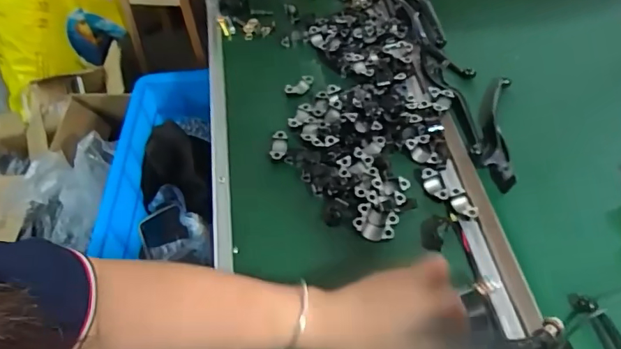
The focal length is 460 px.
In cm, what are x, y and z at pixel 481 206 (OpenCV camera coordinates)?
(18.5, 3.4, 50.2)

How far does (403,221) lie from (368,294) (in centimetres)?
13.6

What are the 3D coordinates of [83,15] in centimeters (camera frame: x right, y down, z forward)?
(-79.5, -55.8, 162.4)

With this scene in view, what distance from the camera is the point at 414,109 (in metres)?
0.59

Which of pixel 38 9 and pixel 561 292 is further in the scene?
pixel 38 9

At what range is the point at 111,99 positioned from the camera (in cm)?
119.5

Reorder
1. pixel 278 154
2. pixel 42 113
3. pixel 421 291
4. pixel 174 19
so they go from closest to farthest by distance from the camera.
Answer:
pixel 421 291, pixel 278 154, pixel 42 113, pixel 174 19

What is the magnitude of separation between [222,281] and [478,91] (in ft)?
1.44

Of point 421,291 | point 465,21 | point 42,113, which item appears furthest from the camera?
point 42,113

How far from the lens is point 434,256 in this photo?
40.1 cm

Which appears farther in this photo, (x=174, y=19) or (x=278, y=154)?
(x=174, y=19)

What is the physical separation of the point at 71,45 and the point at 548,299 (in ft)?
5.48

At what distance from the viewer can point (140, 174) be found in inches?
32.32

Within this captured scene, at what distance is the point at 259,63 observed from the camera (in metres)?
0.70

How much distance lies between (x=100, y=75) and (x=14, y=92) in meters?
0.35

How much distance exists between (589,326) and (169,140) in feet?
2.06

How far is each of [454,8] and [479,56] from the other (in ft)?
0.39

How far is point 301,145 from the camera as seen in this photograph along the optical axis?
0.58 metres

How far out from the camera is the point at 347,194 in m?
0.53

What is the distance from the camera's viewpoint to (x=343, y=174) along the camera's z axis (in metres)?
0.55

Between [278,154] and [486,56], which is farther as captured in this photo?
[486,56]

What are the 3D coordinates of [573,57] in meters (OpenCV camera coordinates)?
(0.386, -0.171, 0.680)

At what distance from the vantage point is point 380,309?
0.39m
